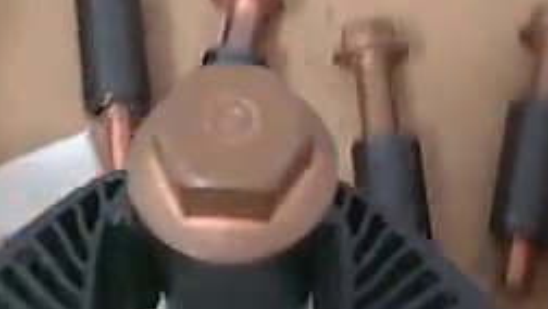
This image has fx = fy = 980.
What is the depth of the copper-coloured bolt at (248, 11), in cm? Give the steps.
Actual size ≈ 1.6 cm
Edges: (222, 11), (279, 11)
Size in pixels = 279 − 222 = 57 px
Distance = focal length × actual size / size in pixels = 980 × 1.6 / 57 = 27.5 cm
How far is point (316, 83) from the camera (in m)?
0.279
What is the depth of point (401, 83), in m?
0.280
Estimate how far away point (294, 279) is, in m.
0.116
